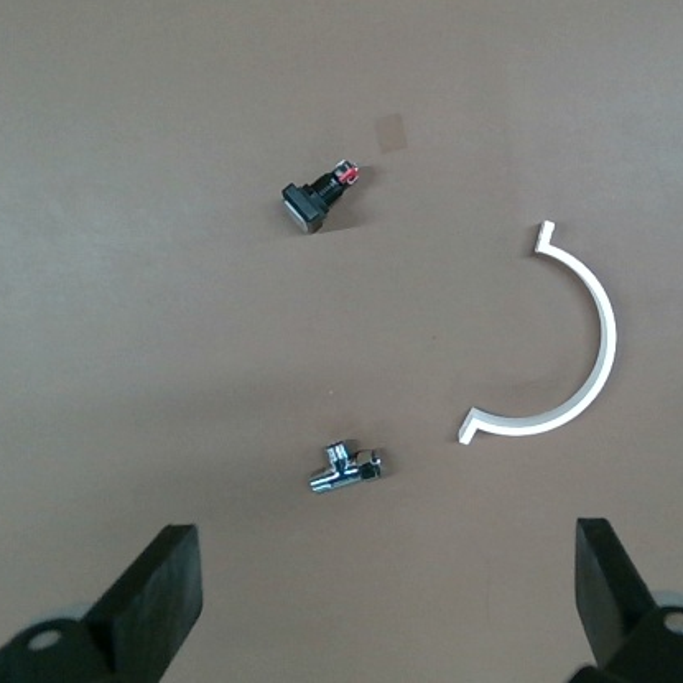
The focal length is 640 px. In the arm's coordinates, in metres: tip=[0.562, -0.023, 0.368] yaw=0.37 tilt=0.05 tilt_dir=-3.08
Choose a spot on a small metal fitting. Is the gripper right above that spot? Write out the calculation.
Small metal fitting: pixel (348, 468)
Spot straight below the gripper: (442, 336)
Error right in the image ~ -0.080 m
Error up in the image ~ -0.109 m
Image right, in the arm's axes = (cos(yaw), sin(yaw)) = (cos(0.37), sin(0.37)) = (0.932, 0.362)
Image up, in the arm's axes = (-sin(yaw), cos(yaw)) = (-0.362, 0.932)
Move = error right * image right + error up * image up = -0.080 * (0.932, 0.362) + (-0.109) * (-0.362, 0.932) = (-0.035, -0.131) m
Goal = tip + move = (0.562, -0.023) + (-0.035, -0.131) = (0.527, -0.154) m
Length of the move = sqrt((-0.035)**2 + (-0.131)**2) = 0.136 m
Lined up (within 0.02 m)? 0.136 >= 0.02, so no
